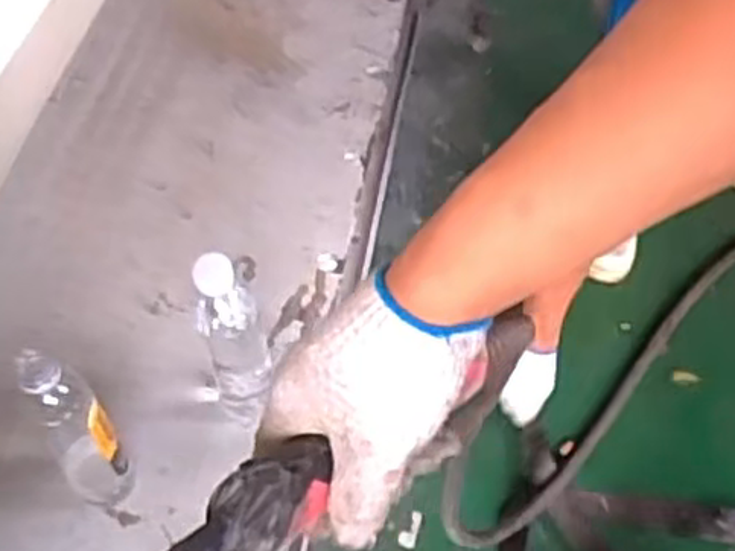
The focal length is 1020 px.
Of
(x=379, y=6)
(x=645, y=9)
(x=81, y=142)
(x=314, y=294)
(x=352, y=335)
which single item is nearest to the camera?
(x=645, y=9)

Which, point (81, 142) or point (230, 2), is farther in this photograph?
point (230, 2)

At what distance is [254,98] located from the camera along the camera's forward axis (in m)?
1.19

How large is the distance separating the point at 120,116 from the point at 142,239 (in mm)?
206

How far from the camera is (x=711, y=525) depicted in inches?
54.19

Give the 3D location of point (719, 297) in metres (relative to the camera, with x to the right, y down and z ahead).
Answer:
(0.529, 0.033, 1.534)

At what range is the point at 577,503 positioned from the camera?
1408mm

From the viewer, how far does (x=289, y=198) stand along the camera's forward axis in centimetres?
110.0

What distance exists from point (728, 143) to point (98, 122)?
0.90 metres

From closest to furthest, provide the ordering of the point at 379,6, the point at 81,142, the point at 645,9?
the point at 645,9
the point at 81,142
the point at 379,6

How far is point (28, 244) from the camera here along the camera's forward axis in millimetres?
1061

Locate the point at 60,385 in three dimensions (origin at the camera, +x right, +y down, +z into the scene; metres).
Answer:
(-0.238, 0.085, 0.784)

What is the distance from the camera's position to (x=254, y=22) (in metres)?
1.27

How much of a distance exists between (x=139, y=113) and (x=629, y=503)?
2.736ft

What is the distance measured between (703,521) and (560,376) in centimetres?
27.3

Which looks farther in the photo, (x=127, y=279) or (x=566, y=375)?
(x=566, y=375)

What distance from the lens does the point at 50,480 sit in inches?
36.03

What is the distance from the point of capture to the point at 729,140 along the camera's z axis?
429mm

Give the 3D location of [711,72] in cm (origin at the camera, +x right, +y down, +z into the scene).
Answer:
(14.0, -8.3, 41.6)

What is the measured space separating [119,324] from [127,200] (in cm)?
15.1

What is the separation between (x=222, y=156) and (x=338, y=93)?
0.16 metres

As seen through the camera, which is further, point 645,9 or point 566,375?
point 566,375

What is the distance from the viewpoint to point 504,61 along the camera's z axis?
77.14 inches
